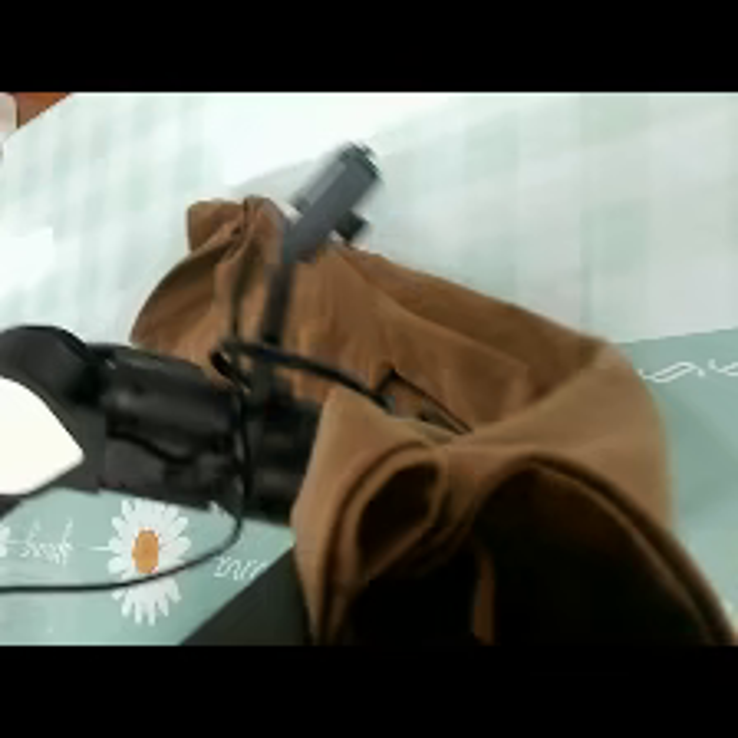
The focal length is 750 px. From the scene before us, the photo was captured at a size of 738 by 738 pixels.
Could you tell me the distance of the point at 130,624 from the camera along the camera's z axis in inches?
26.04

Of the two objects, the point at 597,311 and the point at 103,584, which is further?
the point at 103,584

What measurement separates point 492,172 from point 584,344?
0.450 ft

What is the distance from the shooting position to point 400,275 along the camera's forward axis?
48.9 centimetres

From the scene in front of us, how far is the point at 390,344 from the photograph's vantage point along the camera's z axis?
0.483 m

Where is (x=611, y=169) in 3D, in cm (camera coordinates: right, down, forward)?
(16.3, -13.5, 42.3)

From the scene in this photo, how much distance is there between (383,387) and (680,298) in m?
0.176

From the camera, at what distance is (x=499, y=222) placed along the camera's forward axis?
0.466 meters

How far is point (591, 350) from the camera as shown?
400 mm

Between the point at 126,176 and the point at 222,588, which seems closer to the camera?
the point at 222,588

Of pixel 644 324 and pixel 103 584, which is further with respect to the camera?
pixel 103 584

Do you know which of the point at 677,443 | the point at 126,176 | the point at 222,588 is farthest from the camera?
the point at 126,176

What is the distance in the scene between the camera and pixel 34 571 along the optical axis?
0.776 metres

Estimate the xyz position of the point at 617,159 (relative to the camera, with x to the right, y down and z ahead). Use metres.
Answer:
(0.165, -0.139, 0.421)

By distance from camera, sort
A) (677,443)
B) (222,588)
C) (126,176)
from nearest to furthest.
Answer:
(677,443) → (222,588) → (126,176)

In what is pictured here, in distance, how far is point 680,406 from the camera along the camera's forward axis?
0.382 meters

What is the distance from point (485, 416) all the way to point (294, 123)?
0.311m

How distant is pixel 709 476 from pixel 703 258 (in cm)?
11.0

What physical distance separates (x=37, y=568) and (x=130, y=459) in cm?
48.2

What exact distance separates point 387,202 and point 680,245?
0.665 feet

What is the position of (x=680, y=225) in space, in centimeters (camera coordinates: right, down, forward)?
(18.7, -9.6, 39.4)

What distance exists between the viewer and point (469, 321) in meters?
0.451

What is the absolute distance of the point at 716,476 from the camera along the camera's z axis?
1.205 ft
